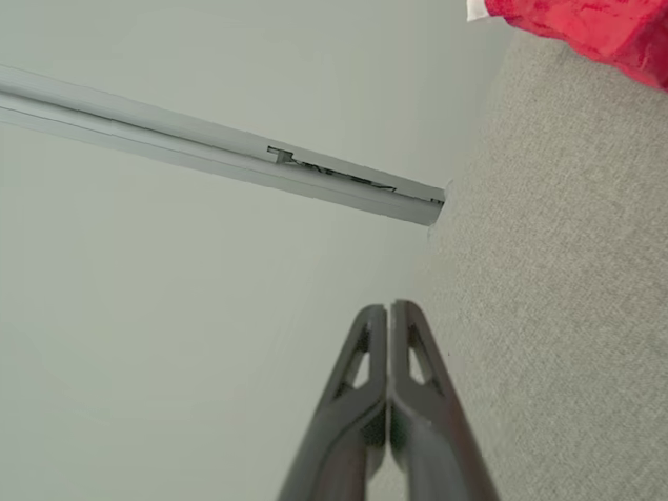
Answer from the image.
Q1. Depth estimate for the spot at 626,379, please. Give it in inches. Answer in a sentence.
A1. The camera is separated from the spot at 626,379 by 7.1 inches.

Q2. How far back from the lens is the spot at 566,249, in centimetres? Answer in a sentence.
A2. The depth of the spot at 566,249 is 24.4 centimetres.

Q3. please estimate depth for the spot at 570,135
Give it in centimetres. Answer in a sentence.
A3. From where the picture was taken, the spot at 570,135 is about 27.2 centimetres away.

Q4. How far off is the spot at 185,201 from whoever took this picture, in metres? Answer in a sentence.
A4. The spot at 185,201 is at a depth of 0.814 metres.

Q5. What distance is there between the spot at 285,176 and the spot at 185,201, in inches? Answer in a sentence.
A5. A straight line from the spot at 285,176 to the spot at 185,201 would be 6.2 inches long.

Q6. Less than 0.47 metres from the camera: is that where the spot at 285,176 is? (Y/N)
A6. N.

